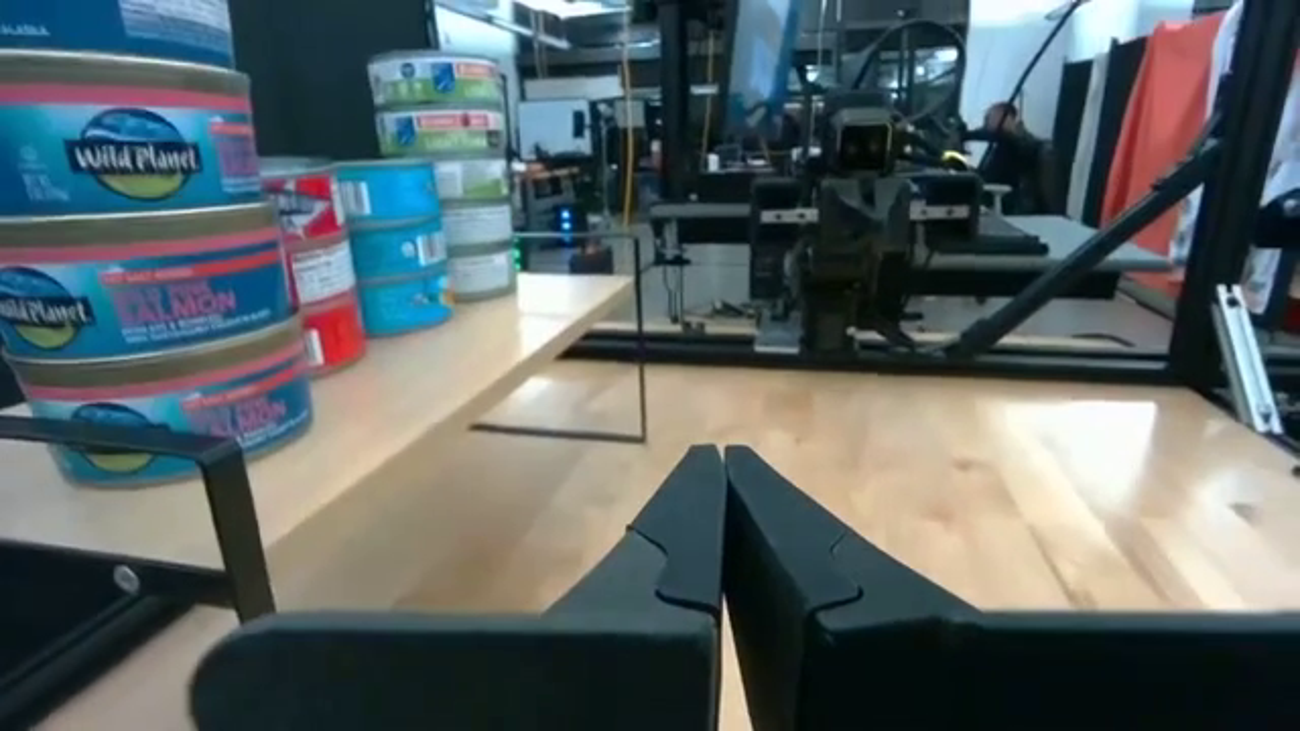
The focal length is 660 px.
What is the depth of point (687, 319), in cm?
96.1
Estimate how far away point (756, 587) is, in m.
0.08
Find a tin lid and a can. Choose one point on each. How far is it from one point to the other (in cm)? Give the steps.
Tin lid: at (214, 356), depth ~ 21.5 cm
Can: at (124, 283), depth ~ 19.7 cm
Difference in the image plane ~ 2.6 cm
Depth difference = 21.5 - 19.7 = 1.8 cm
Straight-line distance = sqrt(difference in the image plane**2 + depth difference**2) = sqrt(2.6**2 + 1.8**2) = 3.2 cm
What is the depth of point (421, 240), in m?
0.38
